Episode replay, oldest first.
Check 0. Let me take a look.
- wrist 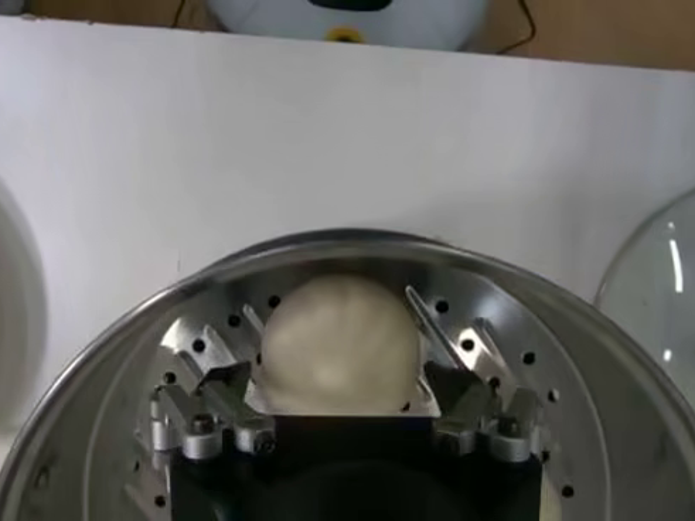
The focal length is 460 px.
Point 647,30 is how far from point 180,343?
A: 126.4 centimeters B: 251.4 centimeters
A
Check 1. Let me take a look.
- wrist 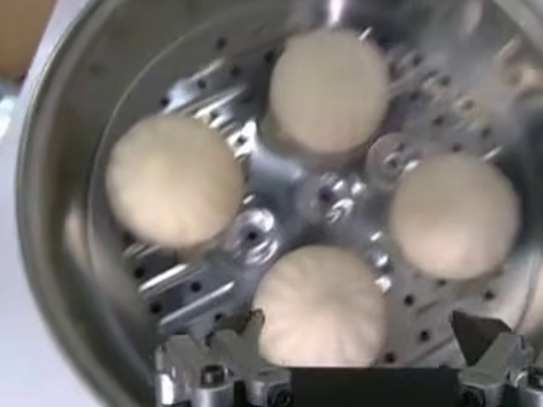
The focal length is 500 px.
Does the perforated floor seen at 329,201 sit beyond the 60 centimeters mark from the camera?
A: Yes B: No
B
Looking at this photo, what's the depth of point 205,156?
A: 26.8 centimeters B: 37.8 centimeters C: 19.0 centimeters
A
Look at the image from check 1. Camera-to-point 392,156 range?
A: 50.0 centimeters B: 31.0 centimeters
B
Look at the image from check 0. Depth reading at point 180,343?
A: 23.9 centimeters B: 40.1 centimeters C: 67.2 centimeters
A
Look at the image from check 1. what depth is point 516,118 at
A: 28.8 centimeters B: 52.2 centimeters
A
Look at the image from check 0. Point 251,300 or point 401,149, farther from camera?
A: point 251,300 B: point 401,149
B
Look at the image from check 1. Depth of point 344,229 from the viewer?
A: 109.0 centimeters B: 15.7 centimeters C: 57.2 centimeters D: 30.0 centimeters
D
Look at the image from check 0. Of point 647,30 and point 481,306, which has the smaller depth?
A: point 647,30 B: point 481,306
B
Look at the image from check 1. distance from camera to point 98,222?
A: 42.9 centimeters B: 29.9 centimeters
B
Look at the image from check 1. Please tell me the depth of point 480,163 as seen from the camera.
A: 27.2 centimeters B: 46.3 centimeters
A
